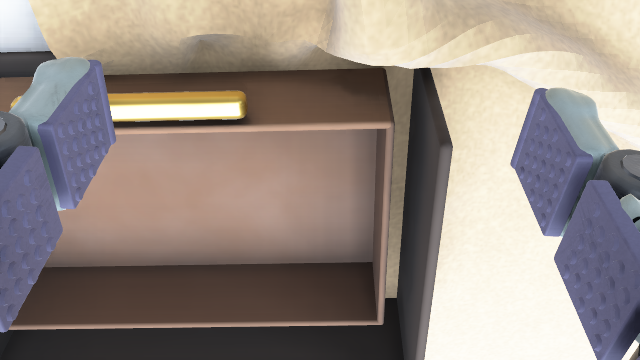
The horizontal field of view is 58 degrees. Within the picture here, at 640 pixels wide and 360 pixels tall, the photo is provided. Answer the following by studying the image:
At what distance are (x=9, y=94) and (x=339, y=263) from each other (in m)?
0.164

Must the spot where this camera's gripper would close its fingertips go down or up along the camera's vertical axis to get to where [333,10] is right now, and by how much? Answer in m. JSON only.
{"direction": "up", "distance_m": 0.045}

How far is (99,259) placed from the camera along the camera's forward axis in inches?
11.51

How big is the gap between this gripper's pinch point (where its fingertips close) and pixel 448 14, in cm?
7.6

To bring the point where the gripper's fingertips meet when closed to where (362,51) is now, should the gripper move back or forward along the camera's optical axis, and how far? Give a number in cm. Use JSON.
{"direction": "forward", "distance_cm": 5.1}

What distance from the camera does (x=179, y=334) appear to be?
0.983ft

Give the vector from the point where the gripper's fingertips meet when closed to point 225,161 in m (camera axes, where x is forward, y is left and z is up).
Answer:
(0.114, 0.040, -0.006)

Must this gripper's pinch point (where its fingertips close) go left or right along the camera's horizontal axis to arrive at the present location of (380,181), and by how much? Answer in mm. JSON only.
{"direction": "right", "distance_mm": 24}

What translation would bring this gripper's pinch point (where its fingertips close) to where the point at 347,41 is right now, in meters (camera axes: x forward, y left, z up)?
(0.054, -0.010, 0.032)

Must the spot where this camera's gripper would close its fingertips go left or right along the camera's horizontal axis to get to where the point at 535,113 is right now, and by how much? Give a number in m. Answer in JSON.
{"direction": "right", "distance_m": 0.051}

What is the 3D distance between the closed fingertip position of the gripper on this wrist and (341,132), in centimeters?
10.4

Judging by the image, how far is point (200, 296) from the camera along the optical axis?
27.8 centimetres

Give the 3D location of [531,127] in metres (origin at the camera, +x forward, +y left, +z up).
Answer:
(0.137, -0.050, 0.012)

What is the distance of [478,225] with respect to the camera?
285mm

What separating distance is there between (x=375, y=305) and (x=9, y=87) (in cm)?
17.9

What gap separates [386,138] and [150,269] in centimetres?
15.4

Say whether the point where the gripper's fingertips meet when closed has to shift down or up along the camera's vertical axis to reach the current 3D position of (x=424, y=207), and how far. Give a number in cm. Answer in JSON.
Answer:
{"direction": "down", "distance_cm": 2.4}

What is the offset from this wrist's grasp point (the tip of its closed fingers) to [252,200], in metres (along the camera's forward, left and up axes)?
(0.128, 0.030, -0.024)

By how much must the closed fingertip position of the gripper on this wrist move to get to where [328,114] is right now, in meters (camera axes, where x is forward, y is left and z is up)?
(0.062, -0.004, 0.008)

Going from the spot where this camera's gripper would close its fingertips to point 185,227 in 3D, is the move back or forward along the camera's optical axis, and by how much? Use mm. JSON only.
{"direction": "forward", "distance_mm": 139}
